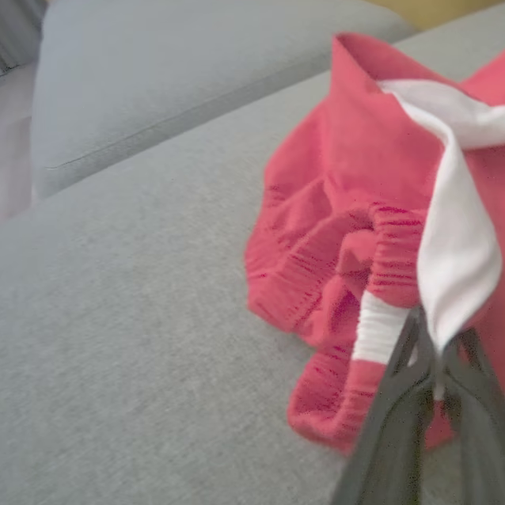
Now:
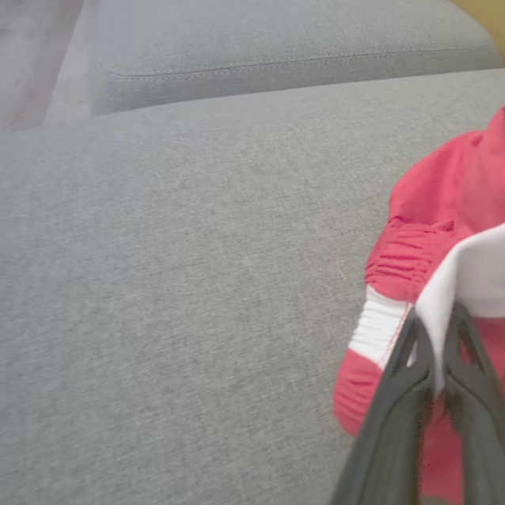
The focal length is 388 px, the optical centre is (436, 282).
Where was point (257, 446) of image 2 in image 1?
[163, 459]
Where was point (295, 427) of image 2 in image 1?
[199, 431]
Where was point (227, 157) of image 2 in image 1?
[130, 202]
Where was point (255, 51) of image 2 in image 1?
[171, 103]
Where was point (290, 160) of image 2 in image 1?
[188, 184]
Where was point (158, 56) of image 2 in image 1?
[83, 138]
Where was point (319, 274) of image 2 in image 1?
[216, 279]
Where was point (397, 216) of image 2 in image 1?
[269, 196]
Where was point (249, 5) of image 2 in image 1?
[157, 64]
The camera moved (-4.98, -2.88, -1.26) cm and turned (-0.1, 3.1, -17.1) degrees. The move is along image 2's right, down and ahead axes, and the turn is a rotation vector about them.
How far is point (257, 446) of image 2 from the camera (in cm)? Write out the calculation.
Match in image 1: (163, 459)
Lens distortion: too large to triangulate
Estimated depth ~ 13.5 cm
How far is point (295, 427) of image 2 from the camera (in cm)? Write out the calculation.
Match in image 1: (199, 431)
Lens distortion: small
With the camera's turn undone = (199, 431) rotated by (0.1, -3.1, 17.1) degrees = (134, 354)
Parallax in x = 134 - 295 = -161 px
Pixels from centre = 134 - 436 = -302 px
Depth = (focal length * move right - pixels from centre * move ahead) / parallax = (388 * (-4.98) - (-302) * (-1.26)) / (-161) = (-1932.24 - 380.52) / (-161) = -2312.76 / (-161) = 14.4 cm
